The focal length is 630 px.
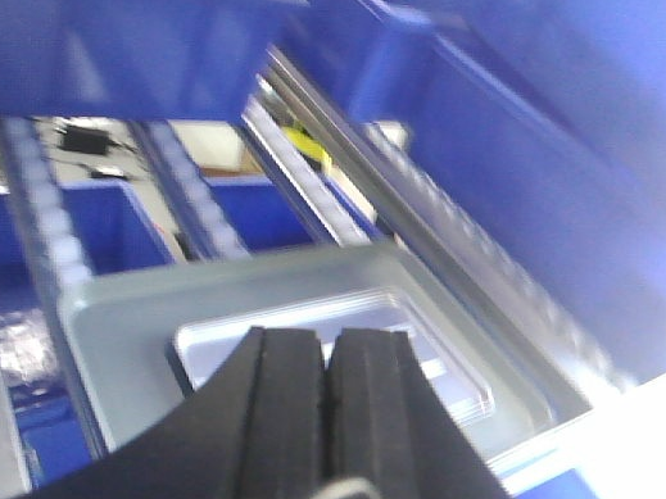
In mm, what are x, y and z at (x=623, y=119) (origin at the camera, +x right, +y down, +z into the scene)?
(304, -137, 679)

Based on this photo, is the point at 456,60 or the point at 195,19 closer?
the point at 195,19

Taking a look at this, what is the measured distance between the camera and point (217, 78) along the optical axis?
2.297 feet

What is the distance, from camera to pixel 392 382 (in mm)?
99

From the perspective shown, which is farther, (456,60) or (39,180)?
(456,60)

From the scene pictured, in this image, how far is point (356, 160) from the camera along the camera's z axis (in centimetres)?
79.6

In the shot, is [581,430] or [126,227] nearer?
[581,430]

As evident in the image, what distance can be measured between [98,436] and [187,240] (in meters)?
0.283

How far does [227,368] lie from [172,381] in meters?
0.362

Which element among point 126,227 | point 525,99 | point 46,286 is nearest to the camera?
point 46,286

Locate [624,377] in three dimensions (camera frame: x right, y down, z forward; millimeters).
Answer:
(298, 132, 670)

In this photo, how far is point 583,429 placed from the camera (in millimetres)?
542

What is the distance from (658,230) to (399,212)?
0.861 feet

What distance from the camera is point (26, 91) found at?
1.936ft

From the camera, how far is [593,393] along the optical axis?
1.936 feet

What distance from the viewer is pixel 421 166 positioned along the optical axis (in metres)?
0.835

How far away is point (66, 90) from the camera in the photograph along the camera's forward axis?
1.984 ft

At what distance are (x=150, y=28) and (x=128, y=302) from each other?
0.268 meters

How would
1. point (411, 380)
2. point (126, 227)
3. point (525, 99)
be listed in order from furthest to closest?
1. point (126, 227)
2. point (525, 99)
3. point (411, 380)

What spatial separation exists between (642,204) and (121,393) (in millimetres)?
509

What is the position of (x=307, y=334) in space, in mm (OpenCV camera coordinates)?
(-5, 15, 116)

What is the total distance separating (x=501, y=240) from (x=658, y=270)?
17.0cm

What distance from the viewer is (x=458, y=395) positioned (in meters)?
0.535
